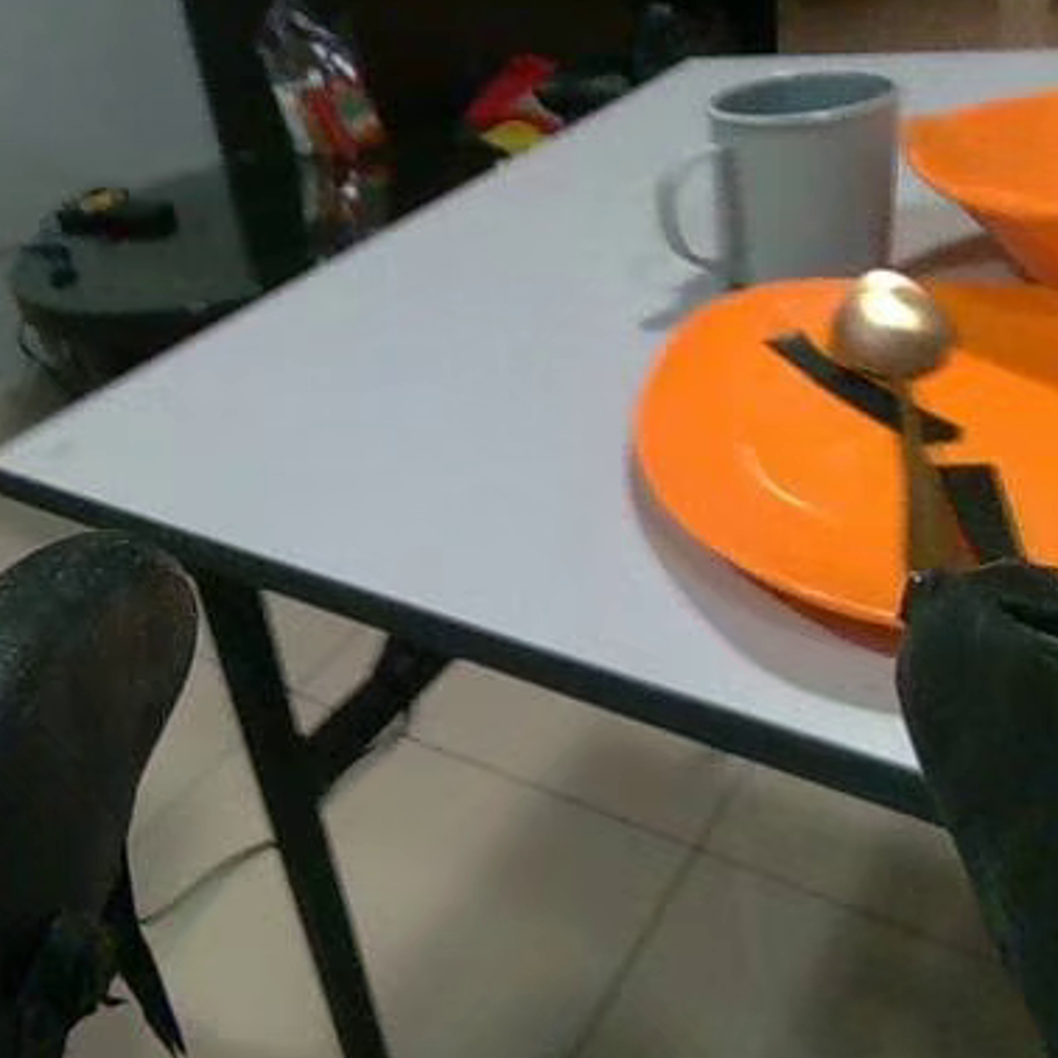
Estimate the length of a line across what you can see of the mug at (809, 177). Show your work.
Actual size ≈ 9.7 cm
Edges: (661, 177), (894, 177)
Size in pixels = 894 − 661 = 233 px
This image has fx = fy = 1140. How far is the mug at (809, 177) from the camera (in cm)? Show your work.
Depth = focal length × actual size ÷ size in pixels = 1140 × 9.7 ÷ 233 = 47.5 cm
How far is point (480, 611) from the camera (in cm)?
35.9
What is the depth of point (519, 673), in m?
0.35
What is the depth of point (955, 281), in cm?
48.7
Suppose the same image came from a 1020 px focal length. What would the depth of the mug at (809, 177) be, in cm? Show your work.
Depth = focal length × actual size ÷ size in pixels = 1020 × 9.7 ÷ 233 = 42.5 cm
